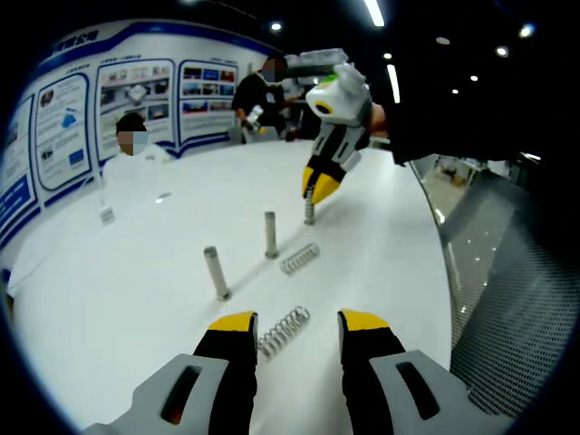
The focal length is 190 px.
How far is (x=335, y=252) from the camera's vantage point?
0.24m

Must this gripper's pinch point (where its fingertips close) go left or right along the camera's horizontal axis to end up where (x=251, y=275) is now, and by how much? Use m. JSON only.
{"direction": "left", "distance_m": 0.051}

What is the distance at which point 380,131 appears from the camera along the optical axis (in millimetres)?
241

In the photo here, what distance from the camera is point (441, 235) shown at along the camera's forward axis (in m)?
0.29

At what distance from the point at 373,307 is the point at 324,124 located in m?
0.26

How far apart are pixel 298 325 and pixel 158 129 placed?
223.3 centimetres

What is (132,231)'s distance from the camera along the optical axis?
0.26 m

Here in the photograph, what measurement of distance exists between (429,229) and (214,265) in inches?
14.06

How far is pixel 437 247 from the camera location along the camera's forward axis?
25.1cm

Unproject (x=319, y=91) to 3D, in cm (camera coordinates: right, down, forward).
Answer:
(3.2, -16.7, 20.1)

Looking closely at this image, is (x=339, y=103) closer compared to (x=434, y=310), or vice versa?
(x=434, y=310)

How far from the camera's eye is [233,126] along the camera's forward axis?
2.31m

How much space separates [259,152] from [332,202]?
686 millimetres

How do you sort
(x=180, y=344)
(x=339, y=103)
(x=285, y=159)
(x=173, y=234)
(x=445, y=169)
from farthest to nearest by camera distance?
(x=445, y=169), (x=285, y=159), (x=173, y=234), (x=339, y=103), (x=180, y=344)

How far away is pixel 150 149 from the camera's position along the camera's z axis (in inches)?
39.64

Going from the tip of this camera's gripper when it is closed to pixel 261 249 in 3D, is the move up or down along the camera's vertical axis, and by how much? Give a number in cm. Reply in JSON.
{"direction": "up", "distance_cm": 2.4}

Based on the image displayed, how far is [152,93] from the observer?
122.6cm

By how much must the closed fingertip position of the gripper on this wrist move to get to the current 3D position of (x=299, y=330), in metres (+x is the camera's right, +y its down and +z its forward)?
(0.001, 0.033, 0.031)

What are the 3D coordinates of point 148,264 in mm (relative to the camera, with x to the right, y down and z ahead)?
(-195, 55, 198)

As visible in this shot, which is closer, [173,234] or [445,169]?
[173,234]

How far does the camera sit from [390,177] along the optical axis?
2.049 ft

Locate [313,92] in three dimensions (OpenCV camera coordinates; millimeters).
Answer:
(24, -169, 208)

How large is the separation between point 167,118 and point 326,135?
2.13 metres

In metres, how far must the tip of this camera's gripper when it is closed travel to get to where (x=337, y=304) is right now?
0.07

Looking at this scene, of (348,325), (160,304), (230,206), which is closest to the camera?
(348,325)

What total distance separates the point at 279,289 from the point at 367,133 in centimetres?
22.5

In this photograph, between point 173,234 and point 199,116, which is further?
point 199,116
